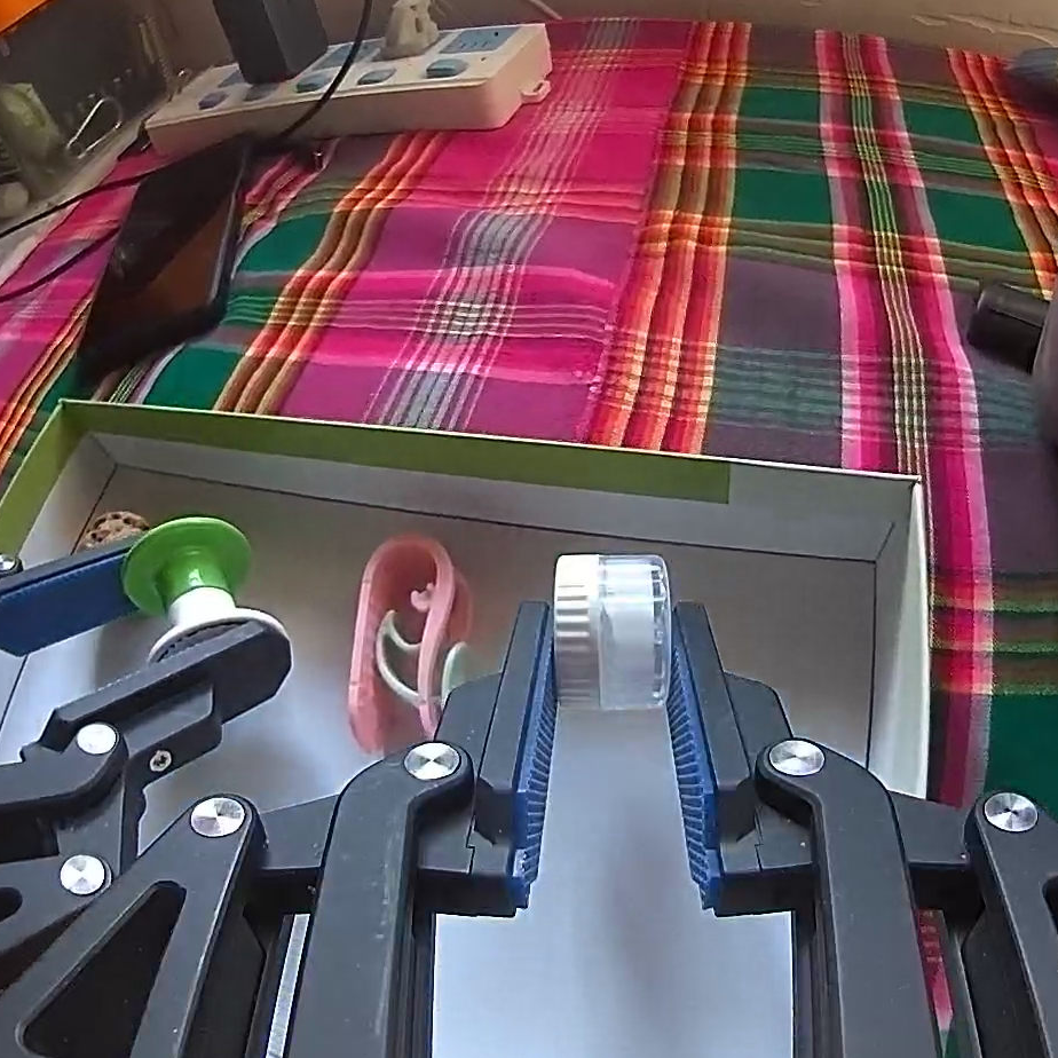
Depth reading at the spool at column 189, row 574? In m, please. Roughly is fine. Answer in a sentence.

The photo places the spool at column 189, row 574 at a depth of 0.14 m.

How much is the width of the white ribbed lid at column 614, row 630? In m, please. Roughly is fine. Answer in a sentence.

To fit around the white ribbed lid at column 614, row 630, the fingers should spread 0.02 m.

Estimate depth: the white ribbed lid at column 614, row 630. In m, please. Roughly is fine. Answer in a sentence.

Judging by eye, the white ribbed lid at column 614, row 630 is 0.11 m from the camera.

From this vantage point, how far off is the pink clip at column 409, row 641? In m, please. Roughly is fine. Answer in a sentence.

The pink clip at column 409, row 641 sits 0.14 m from the camera.

